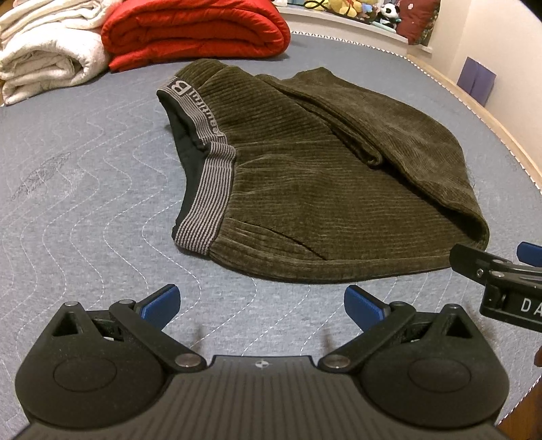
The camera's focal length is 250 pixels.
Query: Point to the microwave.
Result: I can't tell, because I don't see any microwave.
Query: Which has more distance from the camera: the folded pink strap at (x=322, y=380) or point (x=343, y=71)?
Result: There isn't a folded pink strap in this view.
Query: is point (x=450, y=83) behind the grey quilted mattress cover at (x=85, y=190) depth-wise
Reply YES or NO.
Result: YES
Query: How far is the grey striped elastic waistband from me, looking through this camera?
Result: 26.5 cm
